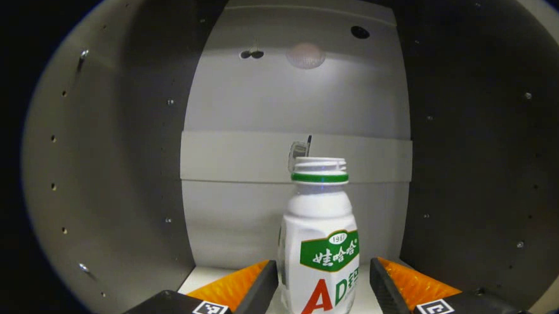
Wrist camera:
> Any idea how far pixel (450, 130) is from pixel (356, 61) in inches? Digits only.
7.6
> How far is it from pixel (455, 195) over to the bottle at (320, 264) in inches? Digits only.
7.6
> Determine the distance from pixel (264, 206) to pixel (254, 29). Measure in inches. Digits only.
13.0
> Which of the bottle at (320, 264) and pixel (356, 61) is the camera farther from?
pixel (356, 61)
